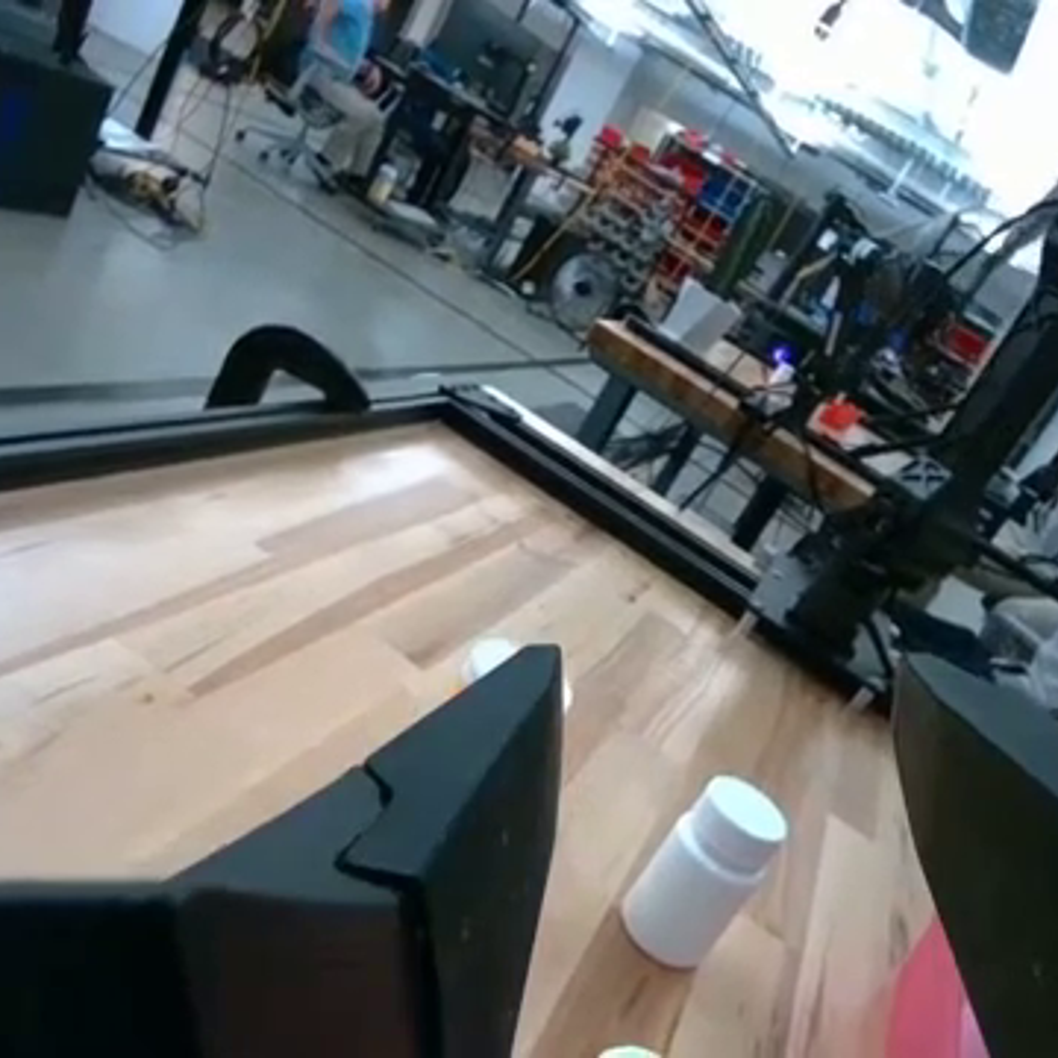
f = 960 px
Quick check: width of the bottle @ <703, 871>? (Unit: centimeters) 4cm.
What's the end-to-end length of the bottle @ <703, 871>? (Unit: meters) 0.08m.
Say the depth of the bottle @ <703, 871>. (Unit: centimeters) 36cm.
